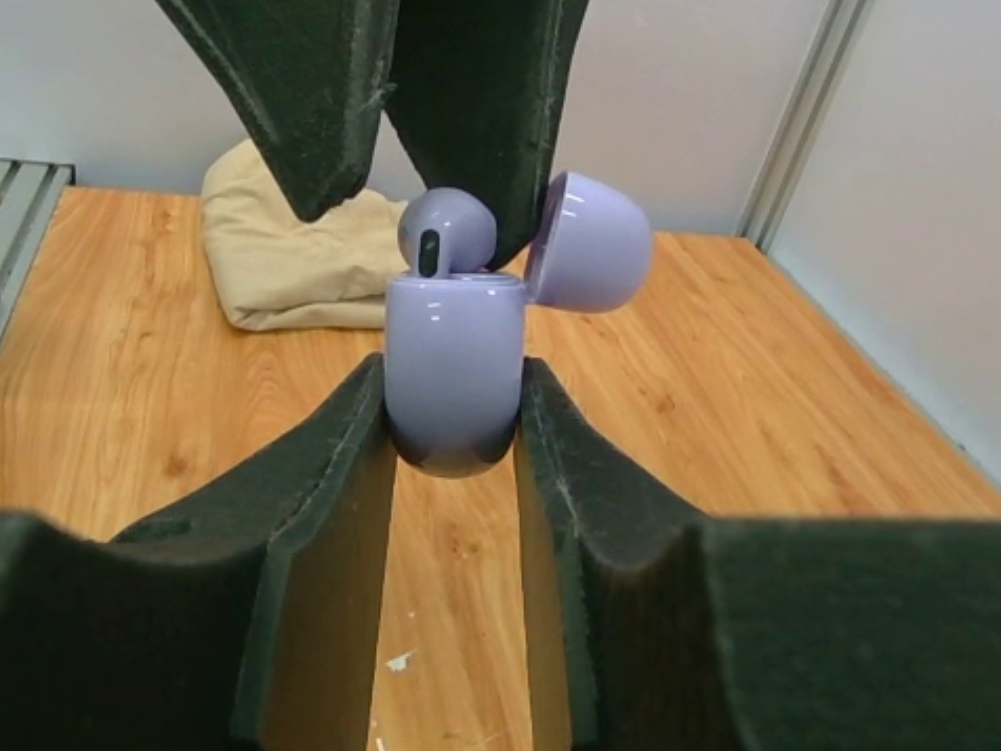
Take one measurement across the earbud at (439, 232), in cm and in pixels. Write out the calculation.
True span: about 1.6 cm
Edges: (398, 232), (495, 232)
Span in pixels = 495 - 398 = 97 px
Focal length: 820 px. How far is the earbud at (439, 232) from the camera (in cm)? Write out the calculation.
Depth = focal length * true span / span in pixels = 820 * 1.6 / 97 = 13.5 cm
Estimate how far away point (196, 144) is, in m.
0.76
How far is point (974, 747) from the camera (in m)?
0.03
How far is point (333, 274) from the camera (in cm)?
62.4
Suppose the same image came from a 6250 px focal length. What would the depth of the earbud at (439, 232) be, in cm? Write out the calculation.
Depth = focal length * true span / span in pixels = 6250 * 1.6 / 97 = 103.1 cm
